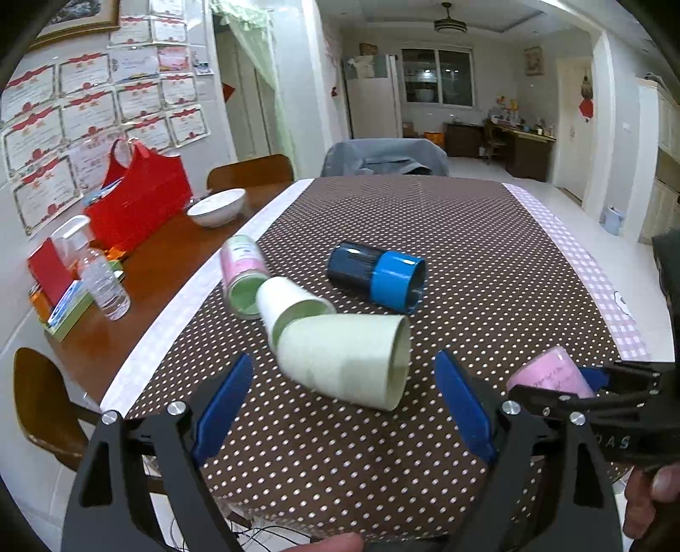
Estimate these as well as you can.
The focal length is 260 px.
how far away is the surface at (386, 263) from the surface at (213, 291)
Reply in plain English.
Roughly 11.0 inches.
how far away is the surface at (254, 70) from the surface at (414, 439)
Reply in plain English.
Roughly 104.3 inches.
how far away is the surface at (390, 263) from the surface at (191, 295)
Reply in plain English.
Roughly 12.8 inches.
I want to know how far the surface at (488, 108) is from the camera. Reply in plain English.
Somewhere near 136.4 inches.
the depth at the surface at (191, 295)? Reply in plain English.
The camera is 15.2 inches from the surface at (191, 295).
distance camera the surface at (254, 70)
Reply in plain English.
Looks like 64.9 inches.
